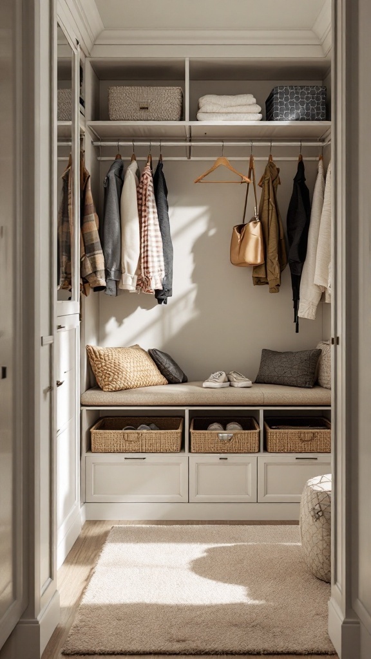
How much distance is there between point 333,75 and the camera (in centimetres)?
203

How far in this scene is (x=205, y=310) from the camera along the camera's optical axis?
3926 mm

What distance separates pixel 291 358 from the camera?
364 cm

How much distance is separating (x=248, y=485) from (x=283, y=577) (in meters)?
0.83

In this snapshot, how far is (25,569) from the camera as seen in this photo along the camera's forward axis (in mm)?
1889

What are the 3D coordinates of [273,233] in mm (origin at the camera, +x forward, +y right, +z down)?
(3645, 557, -606)

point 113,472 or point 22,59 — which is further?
point 113,472

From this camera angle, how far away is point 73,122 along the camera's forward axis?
2.93 meters

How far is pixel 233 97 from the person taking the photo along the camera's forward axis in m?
3.51

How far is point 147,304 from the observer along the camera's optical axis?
391 centimetres

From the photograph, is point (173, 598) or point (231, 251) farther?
point (231, 251)

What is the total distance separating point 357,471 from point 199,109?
8.32 feet

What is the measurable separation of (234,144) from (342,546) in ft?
8.65

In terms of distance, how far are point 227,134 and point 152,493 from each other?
2276 mm

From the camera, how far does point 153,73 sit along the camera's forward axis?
3.74m

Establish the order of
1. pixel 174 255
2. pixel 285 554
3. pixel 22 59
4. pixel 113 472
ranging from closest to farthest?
pixel 22 59 → pixel 285 554 → pixel 113 472 → pixel 174 255

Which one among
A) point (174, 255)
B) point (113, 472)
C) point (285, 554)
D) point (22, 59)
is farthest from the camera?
point (174, 255)

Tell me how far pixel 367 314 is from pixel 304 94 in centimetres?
224

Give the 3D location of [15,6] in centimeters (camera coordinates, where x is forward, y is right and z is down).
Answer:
(181, -54, -101)

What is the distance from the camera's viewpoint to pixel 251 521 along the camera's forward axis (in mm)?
3293

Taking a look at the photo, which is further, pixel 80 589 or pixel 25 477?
pixel 80 589

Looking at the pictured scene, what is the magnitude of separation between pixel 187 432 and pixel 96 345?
887 mm

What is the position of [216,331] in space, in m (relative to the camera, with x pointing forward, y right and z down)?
(3.93, 0.21, 0.01)
